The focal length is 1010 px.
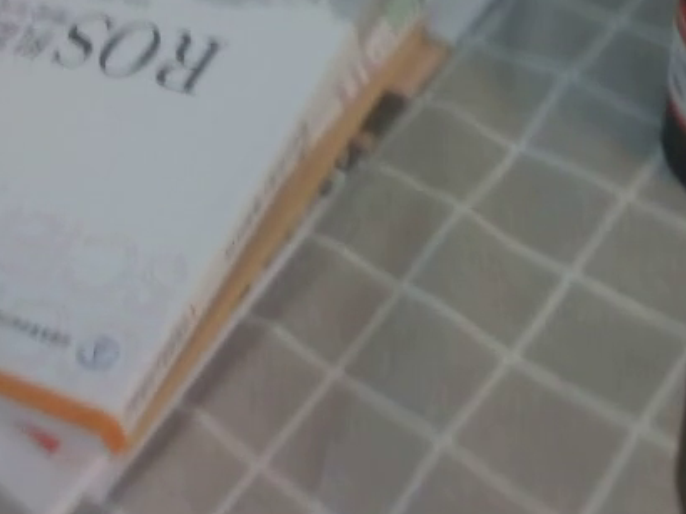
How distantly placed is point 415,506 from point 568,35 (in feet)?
0.709

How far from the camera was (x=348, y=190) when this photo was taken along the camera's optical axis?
402mm

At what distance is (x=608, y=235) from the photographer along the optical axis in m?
0.365

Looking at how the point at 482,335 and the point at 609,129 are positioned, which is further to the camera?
the point at 609,129

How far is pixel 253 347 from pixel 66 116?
12.0 cm

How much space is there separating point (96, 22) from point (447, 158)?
0.160 meters

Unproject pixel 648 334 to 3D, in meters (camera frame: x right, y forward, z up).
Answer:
(0.103, 0.339, -0.026)

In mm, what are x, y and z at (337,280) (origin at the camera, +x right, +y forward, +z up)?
(-2, 377, -9)

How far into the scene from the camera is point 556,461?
320mm

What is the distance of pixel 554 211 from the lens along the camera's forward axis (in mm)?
376

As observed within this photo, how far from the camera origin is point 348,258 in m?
0.382

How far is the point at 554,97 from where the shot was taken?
409 millimetres

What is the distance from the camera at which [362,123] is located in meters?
0.421

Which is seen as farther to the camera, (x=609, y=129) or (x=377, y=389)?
(x=609, y=129)

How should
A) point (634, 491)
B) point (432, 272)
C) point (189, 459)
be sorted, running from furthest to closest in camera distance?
point (432, 272) > point (189, 459) > point (634, 491)

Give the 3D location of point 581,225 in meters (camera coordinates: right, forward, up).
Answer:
(0.088, 0.370, 0.012)

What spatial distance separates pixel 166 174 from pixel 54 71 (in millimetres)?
84

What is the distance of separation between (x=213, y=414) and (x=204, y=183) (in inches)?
3.23

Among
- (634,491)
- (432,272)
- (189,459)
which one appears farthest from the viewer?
(432,272)

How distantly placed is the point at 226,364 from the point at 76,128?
4.37 inches

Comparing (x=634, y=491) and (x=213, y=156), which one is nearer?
(x=634, y=491)

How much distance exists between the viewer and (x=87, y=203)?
1.209ft

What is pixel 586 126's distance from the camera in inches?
15.61
